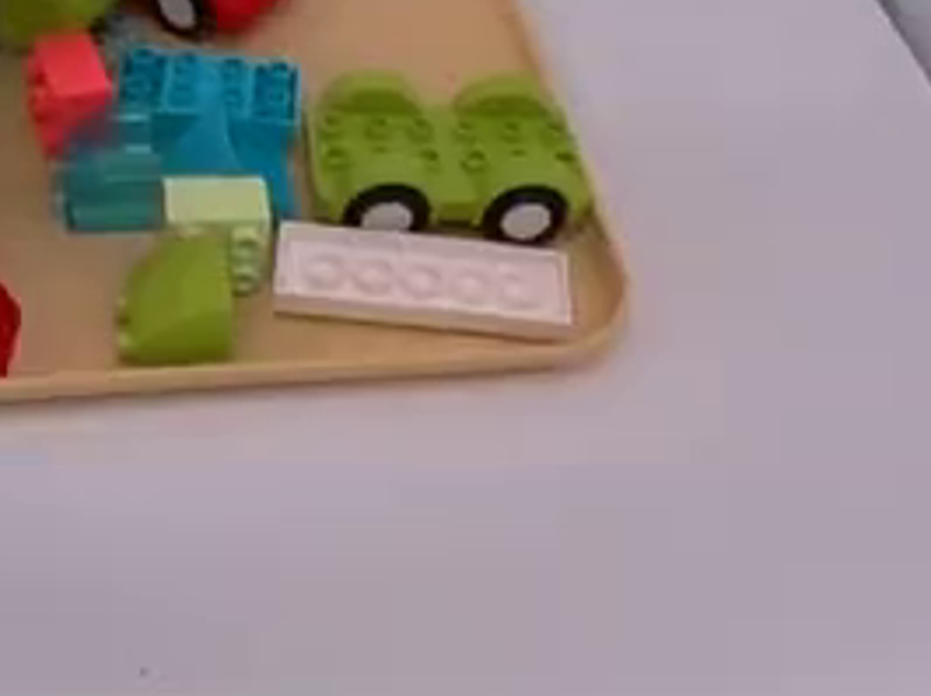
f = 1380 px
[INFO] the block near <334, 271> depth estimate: 44.3 centimeters.
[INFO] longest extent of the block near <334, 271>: 9.5 centimeters.
